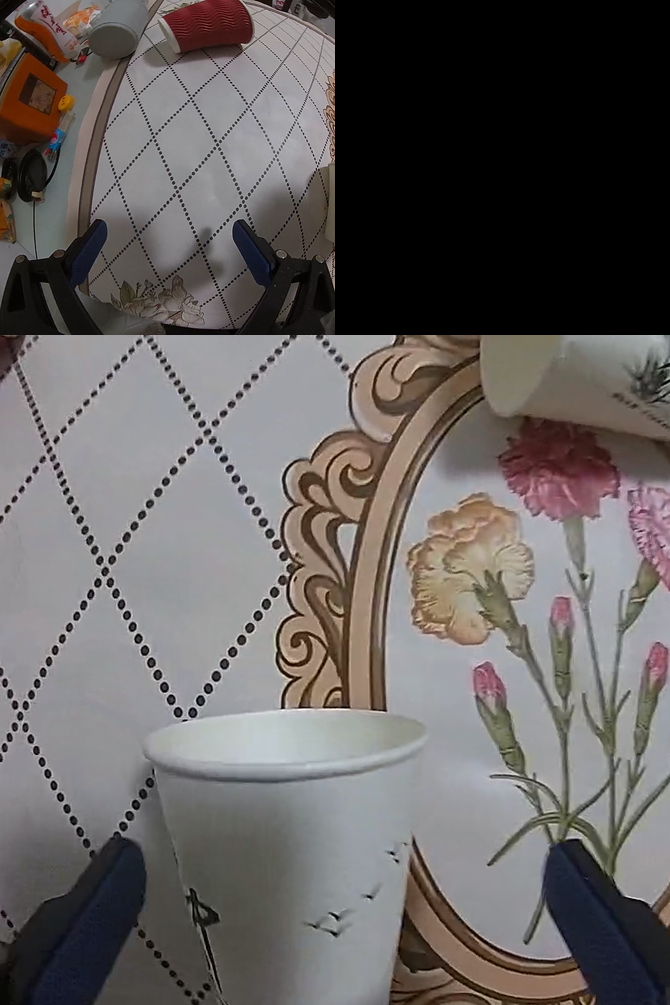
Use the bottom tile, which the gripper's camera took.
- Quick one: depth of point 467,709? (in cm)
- roughly 17.7 centimeters
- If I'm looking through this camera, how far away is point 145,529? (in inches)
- roughly 7.1 inches
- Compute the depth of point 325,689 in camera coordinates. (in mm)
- roughly 178 millimeters
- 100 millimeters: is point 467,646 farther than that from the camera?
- yes
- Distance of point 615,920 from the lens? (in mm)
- roughly 73 millimeters
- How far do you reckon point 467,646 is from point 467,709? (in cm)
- roughly 2.1 centimeters
